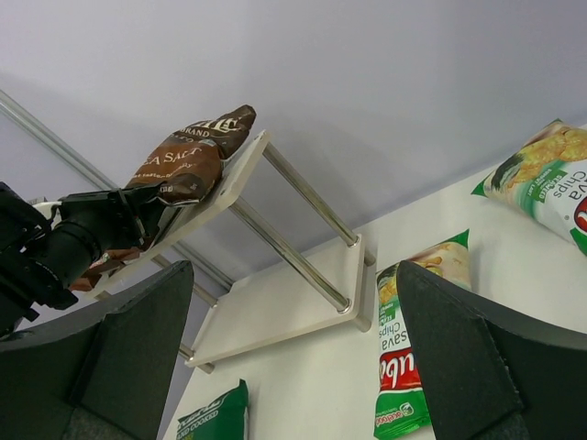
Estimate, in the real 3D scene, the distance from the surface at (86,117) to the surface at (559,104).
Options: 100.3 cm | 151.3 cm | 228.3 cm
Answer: 100.3 cm
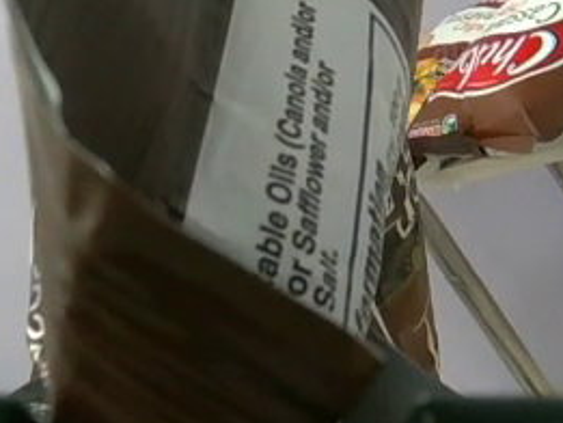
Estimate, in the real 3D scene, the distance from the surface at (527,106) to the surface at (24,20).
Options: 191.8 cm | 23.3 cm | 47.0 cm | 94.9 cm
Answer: 47.0 cm
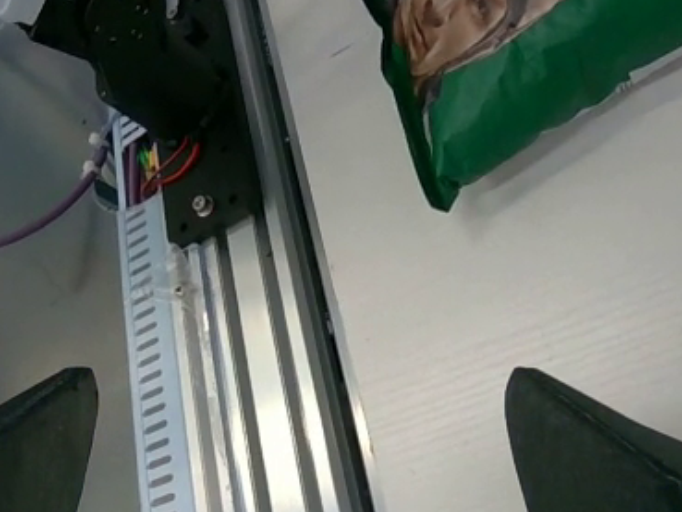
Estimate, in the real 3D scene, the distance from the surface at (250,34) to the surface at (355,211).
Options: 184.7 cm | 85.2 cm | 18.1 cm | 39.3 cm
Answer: 18.1 cm
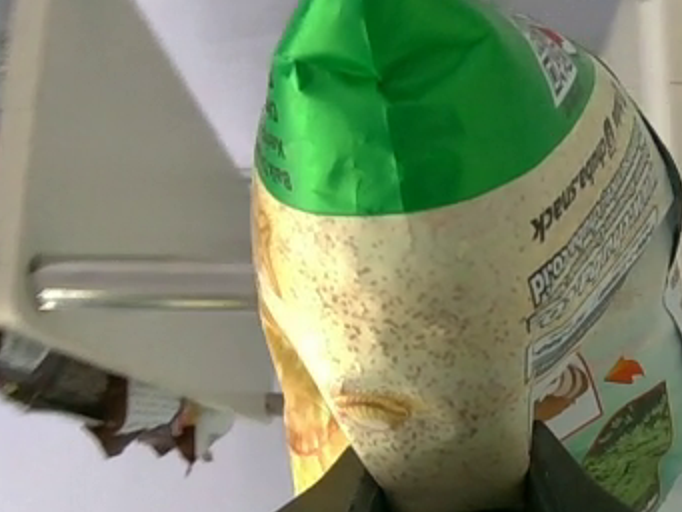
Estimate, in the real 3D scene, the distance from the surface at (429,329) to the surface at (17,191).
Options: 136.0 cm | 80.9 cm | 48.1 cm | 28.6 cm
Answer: 28.6 cm
